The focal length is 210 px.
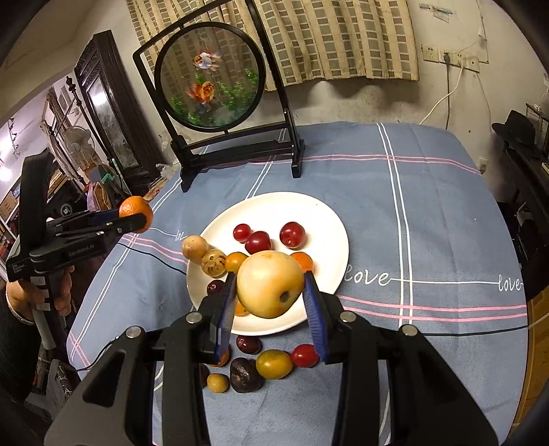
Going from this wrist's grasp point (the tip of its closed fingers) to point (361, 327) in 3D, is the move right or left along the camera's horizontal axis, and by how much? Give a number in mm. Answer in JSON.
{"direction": "right", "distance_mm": 31}

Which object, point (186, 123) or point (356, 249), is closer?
point (356, 249)

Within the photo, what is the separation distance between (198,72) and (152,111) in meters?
1.259

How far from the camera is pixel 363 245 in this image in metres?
0.294

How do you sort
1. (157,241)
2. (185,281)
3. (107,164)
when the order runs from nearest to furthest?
(185,281), (157,241), (107,164)

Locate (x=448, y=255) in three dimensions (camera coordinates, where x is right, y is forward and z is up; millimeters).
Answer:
(255, 223, -45)

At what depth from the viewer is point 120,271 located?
0.416 metres

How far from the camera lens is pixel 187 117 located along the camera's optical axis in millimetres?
484

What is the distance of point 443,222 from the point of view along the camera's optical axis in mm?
256

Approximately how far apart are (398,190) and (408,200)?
1.18 inches

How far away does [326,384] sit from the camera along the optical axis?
0.184 m

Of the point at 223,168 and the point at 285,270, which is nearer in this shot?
the point at 285,270

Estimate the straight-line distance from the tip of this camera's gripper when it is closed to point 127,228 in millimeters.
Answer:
166

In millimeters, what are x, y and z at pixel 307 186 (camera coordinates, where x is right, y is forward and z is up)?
(75, 438, 80)

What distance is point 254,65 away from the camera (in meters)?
0.356

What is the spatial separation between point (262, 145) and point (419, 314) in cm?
49.1

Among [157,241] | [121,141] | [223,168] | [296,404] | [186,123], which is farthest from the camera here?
[121,141]

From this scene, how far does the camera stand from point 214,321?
0.239 feet

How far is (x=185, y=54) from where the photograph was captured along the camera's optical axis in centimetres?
34.2

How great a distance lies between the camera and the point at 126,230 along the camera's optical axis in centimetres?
18.3

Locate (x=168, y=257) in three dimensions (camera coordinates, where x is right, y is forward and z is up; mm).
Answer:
(-219, 404, -71)

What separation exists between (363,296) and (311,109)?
1042 mm

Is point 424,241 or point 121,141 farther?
point 121,141

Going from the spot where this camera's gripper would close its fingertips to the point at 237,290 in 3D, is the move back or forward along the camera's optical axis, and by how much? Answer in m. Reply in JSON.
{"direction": "back", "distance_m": 0.023}

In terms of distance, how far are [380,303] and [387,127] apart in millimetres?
483

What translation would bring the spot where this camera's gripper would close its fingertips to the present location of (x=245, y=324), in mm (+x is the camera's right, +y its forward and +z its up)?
(-37, 127, -97)

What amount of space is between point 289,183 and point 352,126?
0.281 m
